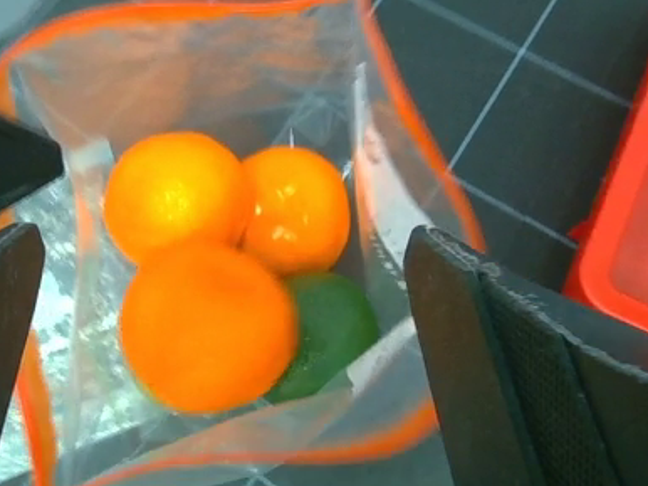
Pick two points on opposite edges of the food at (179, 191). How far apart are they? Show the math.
Actual size ≈ 7.2 cm
Opposite edges: (103, 206), (243, 180)
Size in pixels = √((243 − 103)² + (206 − 180)²) = 142 px
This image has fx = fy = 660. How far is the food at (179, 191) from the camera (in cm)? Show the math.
Depth = focal length × actual size / size in pixels = 660 × 7.2 / 142 = 33.5 cm
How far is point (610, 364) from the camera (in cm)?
7.4
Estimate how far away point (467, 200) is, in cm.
41.3
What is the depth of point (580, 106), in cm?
43.1
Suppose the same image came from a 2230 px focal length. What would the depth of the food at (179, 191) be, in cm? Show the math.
Depth = focal length × actual size / size in pixels = 2230 × 7.2 / 142 = 113.1 cm
